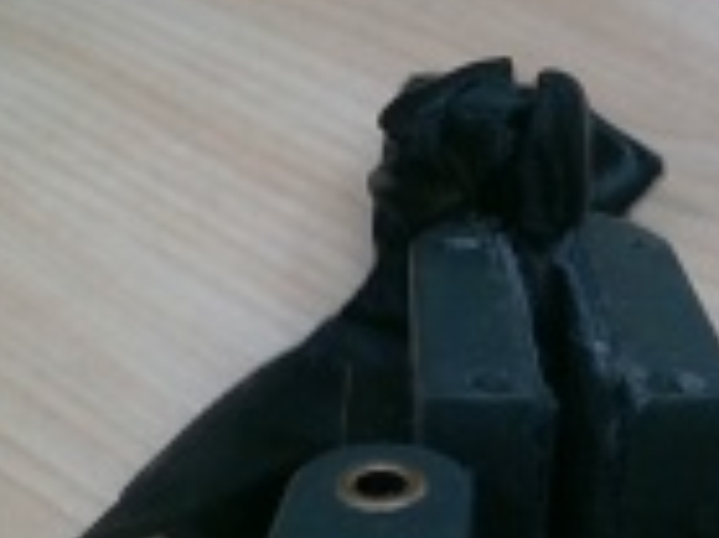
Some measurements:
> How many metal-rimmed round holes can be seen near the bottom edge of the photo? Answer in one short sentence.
There is one metal-rimmed round hole.
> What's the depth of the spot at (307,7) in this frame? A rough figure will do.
25 centimeters
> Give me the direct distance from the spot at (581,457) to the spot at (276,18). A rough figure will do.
18 centimeters
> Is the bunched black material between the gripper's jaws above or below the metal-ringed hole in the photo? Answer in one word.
Above
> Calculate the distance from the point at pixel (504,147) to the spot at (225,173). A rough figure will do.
10 centimeters
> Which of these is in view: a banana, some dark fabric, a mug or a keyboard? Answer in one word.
Fabric
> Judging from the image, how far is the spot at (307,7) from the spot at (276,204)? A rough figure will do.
6 centimeters
